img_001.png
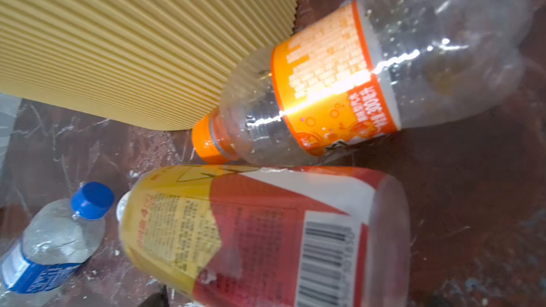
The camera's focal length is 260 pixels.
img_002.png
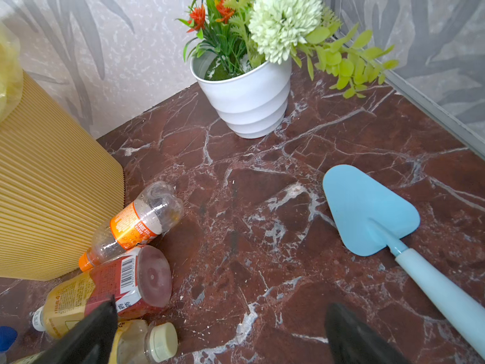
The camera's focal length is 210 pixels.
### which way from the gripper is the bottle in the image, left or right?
left

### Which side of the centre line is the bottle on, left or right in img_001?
left

